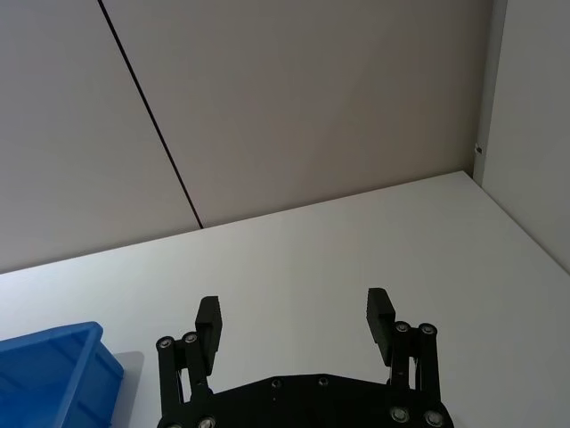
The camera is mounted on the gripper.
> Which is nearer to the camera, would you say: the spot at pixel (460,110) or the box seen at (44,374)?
the box seen at (44,374)
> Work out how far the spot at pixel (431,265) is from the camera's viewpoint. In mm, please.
408 mm
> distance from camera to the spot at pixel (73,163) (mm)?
492 mm
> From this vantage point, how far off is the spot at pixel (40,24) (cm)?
39.0 cm
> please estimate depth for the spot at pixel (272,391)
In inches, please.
4.3 in
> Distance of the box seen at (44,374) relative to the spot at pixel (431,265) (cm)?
44.7 cm
